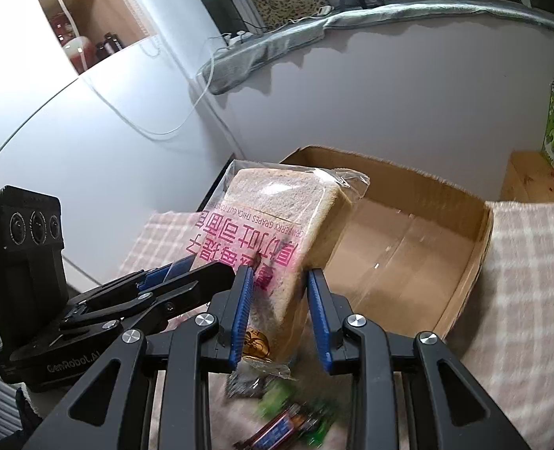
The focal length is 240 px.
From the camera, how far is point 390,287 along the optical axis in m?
0.21

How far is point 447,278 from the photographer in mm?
191

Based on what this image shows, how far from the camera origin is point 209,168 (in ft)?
2.49

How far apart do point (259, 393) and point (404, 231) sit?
229mm

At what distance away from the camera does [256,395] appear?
198 mm

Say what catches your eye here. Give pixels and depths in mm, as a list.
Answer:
- cardboard box (405,256): 227 mm

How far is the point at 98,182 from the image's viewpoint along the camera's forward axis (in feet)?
1.43

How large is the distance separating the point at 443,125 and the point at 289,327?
68.2cm

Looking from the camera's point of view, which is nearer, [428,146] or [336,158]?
[336,158]

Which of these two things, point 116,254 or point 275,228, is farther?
point 116,254

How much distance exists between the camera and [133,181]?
521 mm

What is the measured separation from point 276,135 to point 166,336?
750 mm

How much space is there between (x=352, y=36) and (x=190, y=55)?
52.2cm

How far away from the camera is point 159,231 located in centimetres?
47.0

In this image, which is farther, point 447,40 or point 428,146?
point 428,146

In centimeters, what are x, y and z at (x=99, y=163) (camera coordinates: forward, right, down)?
(43.3, -40.6, -13.5)

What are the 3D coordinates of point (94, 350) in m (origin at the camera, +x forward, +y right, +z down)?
(0.067, -0.073, 0.052)

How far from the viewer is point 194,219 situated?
440mm
